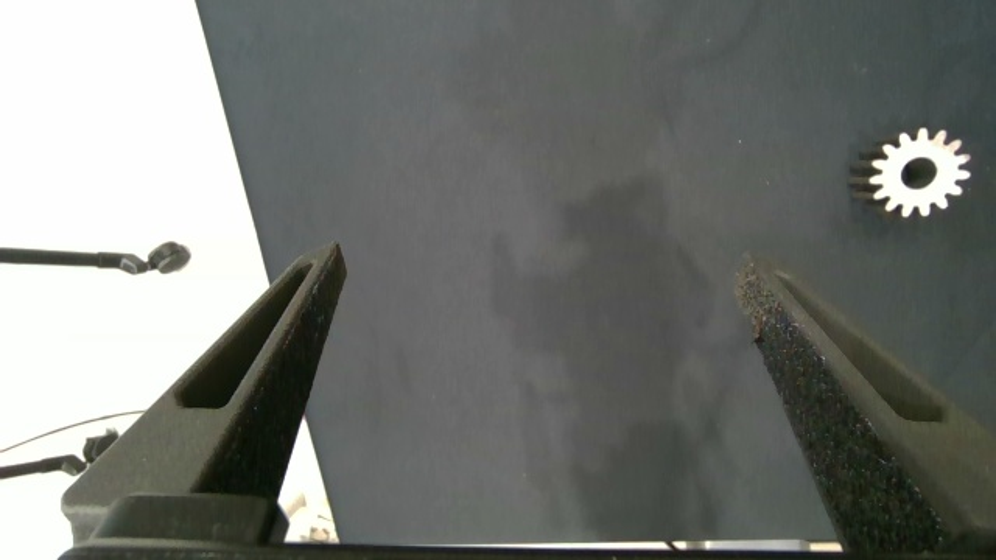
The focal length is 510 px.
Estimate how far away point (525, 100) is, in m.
0.304
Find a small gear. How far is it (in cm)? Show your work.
Position in the image: (908, 173)
Endpoints: (895, 142), (929, 210)
Size in pixels = √((929 - 895)² + (210 - 142)²) = 76 px
Real size ≈ 3.8 cm
Distance = focal length · real size / size in pixels = 510 · 3.8 / 76 = 25.5 cm
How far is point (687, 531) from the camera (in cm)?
33.5
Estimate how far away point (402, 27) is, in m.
0.311
